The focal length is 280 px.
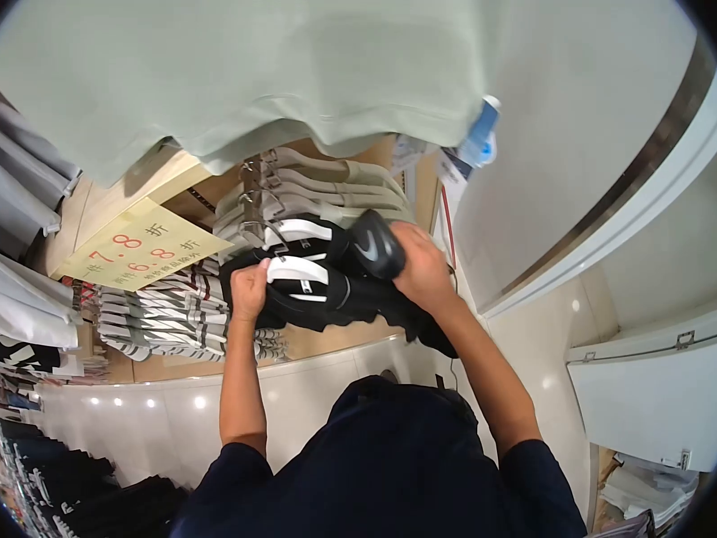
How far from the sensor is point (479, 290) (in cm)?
159.4

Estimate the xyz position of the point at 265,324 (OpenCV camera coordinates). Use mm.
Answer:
(-256, 154, 720)

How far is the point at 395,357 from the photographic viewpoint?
1506mm

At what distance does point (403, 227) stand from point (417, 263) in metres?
0.067

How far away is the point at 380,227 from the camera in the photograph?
0.381m

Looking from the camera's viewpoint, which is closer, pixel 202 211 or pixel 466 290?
pixel 202 211

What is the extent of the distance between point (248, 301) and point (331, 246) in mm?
177

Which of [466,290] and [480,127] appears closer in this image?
[480,127]

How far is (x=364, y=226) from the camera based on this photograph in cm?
38.6

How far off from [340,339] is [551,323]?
3.797ft

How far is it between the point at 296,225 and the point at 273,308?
0.314 meters

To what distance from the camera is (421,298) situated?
1.324ft

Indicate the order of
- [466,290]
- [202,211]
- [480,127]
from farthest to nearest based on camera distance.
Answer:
[466,290] → [202,211] → [480,127]

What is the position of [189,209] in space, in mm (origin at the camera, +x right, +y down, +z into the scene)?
(-488, -170, 673)

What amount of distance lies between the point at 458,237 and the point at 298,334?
42.74 inches

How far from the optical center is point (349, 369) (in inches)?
61.11

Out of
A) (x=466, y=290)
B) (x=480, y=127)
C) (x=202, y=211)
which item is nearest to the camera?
(x=480, y=127)

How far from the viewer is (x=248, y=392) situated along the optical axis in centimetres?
42.5

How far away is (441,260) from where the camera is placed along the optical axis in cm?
40.2

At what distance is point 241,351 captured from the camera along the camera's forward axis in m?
0.448

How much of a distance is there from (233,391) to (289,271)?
245 mm

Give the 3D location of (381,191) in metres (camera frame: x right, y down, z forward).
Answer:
(0.049, -0.159, 0.552)
